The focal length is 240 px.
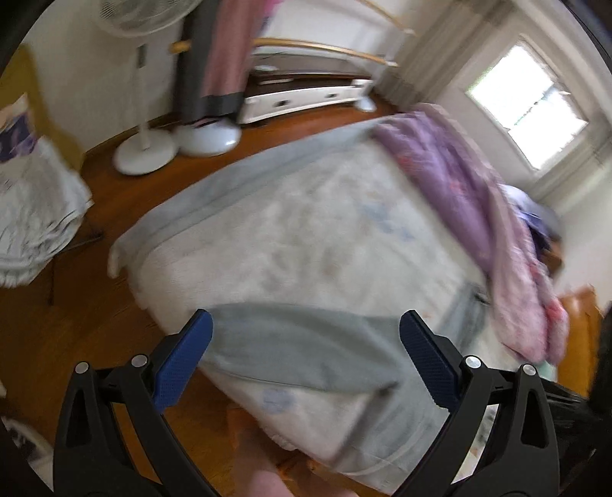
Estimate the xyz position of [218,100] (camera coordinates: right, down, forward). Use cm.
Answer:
(-49.1, -82.7, 105.0)

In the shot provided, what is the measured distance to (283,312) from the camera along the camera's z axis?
425 mm

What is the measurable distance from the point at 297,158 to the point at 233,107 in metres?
0.869

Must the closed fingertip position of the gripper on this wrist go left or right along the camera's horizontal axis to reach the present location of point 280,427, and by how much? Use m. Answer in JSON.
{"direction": "left", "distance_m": 0.048}

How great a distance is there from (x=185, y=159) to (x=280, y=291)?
43.78 inches

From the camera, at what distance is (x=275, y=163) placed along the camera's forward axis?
591mm

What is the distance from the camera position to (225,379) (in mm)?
343

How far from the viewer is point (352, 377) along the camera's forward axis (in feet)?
1.346

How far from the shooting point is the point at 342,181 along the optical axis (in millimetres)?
675

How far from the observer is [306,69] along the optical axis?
4.088 feet

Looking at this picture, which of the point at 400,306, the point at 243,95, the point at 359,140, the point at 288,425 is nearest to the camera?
the point at 288,425

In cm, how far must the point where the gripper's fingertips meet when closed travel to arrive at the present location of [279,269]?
34.4

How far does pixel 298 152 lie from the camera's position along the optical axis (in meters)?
0.640

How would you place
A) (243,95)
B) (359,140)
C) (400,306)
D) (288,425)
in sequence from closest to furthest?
(288,425)
(400,306)
(359,140)
(243,95)

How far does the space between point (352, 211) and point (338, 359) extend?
392mm

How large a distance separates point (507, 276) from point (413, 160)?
2.208 ft

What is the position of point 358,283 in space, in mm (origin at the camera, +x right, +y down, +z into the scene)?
(120, 79, 538)

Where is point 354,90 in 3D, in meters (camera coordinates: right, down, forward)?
(0.449, -1.500, 1.818)

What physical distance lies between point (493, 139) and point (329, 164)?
9.543 feet

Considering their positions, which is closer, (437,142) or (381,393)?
(381,393)

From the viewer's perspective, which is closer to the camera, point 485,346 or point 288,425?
point 288,425

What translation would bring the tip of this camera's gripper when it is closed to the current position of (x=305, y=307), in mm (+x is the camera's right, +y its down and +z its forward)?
(-2, 76, 317)

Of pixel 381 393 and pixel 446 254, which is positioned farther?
pixel 446 254

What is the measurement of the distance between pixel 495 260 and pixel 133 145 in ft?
6.423

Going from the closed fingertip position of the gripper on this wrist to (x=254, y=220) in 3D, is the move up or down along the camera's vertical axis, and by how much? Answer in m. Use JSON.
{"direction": "up", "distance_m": 0.098}

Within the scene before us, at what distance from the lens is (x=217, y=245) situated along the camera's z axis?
1.458 feet

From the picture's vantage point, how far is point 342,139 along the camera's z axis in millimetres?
759
